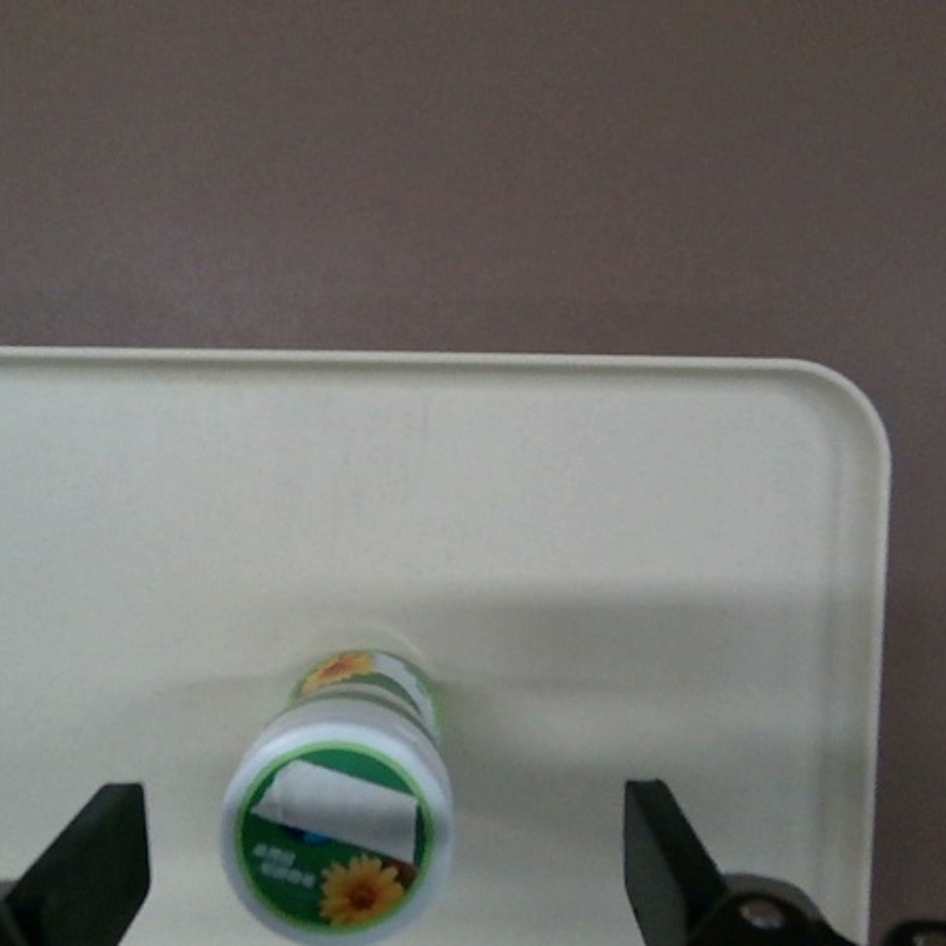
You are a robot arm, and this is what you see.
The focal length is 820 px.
- Lateral offset, tool tip to the green gum @ [341, 814]?
- Left by 13 mm.
- If I'm looking through this camera, how far away is the green gum @ [341, 814]?
- 184 mm.
- For the green gum @ [341, 814], give the up-or-down offset from the gripper's boresight in the wrist image.
- Down by 20 mm.
